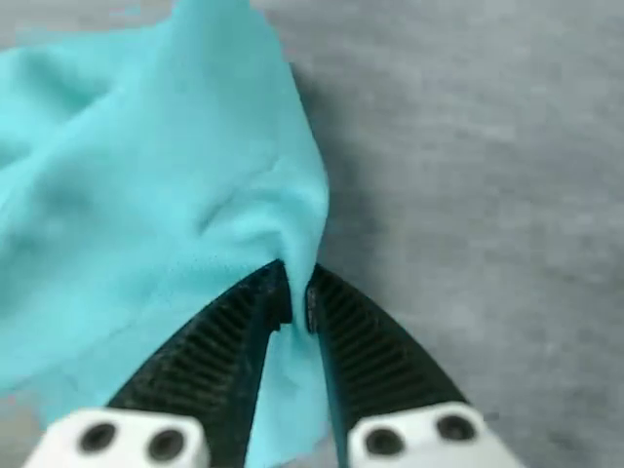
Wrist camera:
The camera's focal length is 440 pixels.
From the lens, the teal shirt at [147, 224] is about 137mm away.
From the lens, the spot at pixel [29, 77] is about 124mm away.
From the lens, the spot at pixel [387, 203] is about 141mm away.
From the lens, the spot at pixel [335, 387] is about 89mm away.
